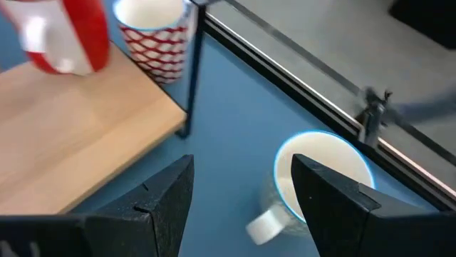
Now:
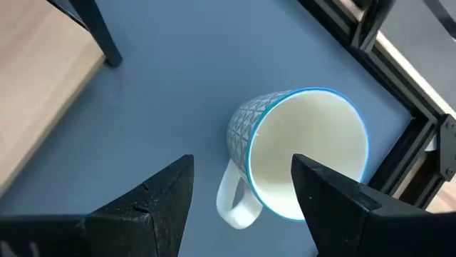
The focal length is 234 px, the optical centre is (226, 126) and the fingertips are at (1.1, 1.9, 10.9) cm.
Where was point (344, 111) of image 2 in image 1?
[345, 153]
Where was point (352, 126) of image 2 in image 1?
[356, 166]
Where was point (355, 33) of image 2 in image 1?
[360, 134]
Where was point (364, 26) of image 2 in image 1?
[366, 129]
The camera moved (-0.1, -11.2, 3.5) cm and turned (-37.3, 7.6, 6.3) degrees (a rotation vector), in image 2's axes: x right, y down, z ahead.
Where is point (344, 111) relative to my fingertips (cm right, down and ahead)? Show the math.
Same point in image 1: (345, 153)
Lens distortion: small
Corrected for the turn = (345, 153) rotated by (37.3, -7.6, -6.3) degrees = (317, -24)
Disparity in y = -24 − 111 = -135 px
Pixels from centre = -24 − 126 = -150 px
Depth = (focal length × move down − pixels from centre × move ahead) / disparity = (234 × (-11.2) − (-150) × 3.5) / (-135) = (-2620.8 − (-525)) / (-135) = -2095.8 / (-135) = 15.5 cm
Right of the camera = (x − centre x) × depth / focal length = (344 − 226) × 15.5 / 234 = 7.8 cm
Down from the camera = (y − centre y) × depth / focal length = (111 − 126) × 15.5 / 234 = -1.0 cm
From the fingertips = (right, down, depth) − fingertips = (7.8, -1.0, 15.5) − (1.1, 1.9, 10.9) = (6.7, -2.9, 4.6) cm
Between the fingers? no
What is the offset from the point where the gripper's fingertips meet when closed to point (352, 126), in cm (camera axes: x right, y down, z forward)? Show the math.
Same point in image 1: (356, 166)
Lens distortion: small
Corrected for the turn = (356, 166) rotated by (37.3, -7.6, -6.3) degrees = (326, -8)
Disparity in y = -8 − 126 = -134 px
Pixels from centre = -8 − 126 = -134 px
Depth = (focal length × move down − pixels from centre × move ahead) / disparity = (234 × (-11.2) − (-134) × 3.5) / (-134) = (-2620.8 − (-469)) / (-134) = -2151.8 / (-134) = 16.1 cm
Right of the camera = (x − centre x) × depth / focal length = (352 − 226) × 16.1 / 234 = 8.7 cm
Down from the camera = (y − centre y) × depth / focal length = (126 − 126) × 16.1 / 234 = 0.0 cm
From the fingertips = (right, down, depth) − fingertips = (8.7, 0.0, 16.1) − (1.1, 1.9, 10.9) = (7.6, -1.9, 5.2) cm
Between the fingers? no
